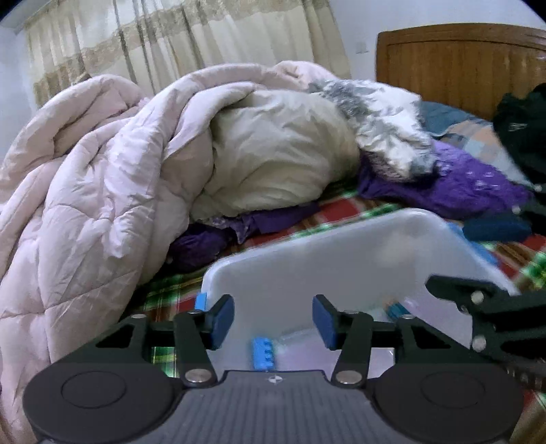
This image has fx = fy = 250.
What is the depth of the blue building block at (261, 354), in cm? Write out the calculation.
Actual size ≈ 2.8 cm
Endpoints: (251, 355), (274, 353)
Size in pixels = √((274 - 251)² + (355 - 353)²) = 23 px
Distance = focal length × actual size / size in pixels = 250 × 2.8 / 23 = 30.4 cm
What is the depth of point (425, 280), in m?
0.278
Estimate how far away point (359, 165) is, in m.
0.579
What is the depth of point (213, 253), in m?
0.499
